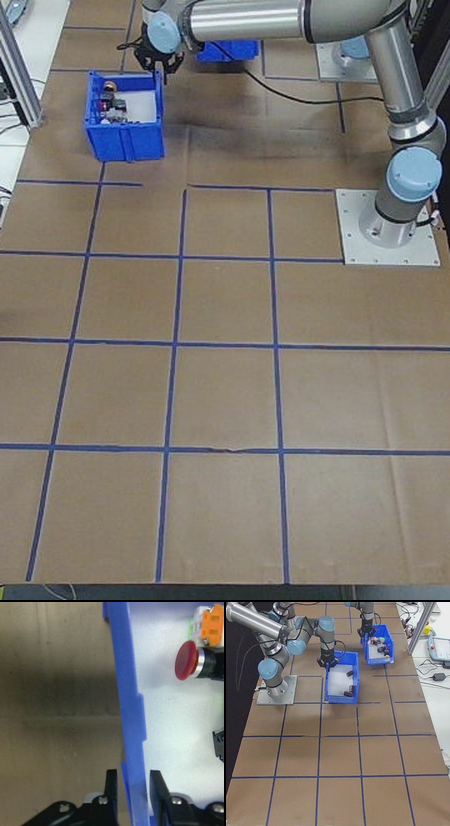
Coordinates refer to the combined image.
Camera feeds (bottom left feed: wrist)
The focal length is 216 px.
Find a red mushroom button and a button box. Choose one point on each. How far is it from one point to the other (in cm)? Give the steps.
Red mushroom button: at (186, 660), depth ≈ 20.4 cm
Button box: at (127, 719), depth ≈ 14.3 cm
Gap across the image ≈ 8.0 cm
Depth gap = 20.4 - 14.3 = 6.1 cm
Distance = √(gap across the image² + depth gap²) = √(8.0² + 6.1²) = 10.1 cm
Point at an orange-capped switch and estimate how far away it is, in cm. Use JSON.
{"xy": [214, 625], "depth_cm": 19.4}
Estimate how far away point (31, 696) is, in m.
0.258
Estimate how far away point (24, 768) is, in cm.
27.4
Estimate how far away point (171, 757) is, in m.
0.254
